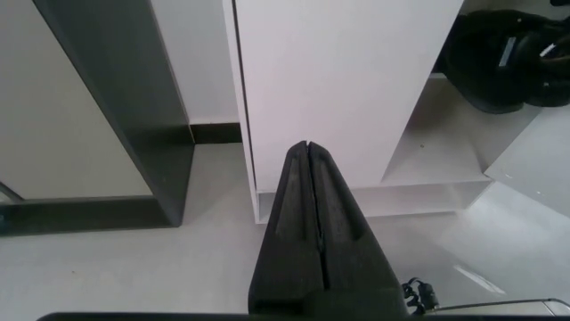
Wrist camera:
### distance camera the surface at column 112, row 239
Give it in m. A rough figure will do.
0.62

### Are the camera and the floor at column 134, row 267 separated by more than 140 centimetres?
No

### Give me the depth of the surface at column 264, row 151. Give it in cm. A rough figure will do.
47

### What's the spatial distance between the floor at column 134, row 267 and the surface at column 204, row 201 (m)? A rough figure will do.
0.20

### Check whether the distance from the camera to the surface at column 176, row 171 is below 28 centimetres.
No

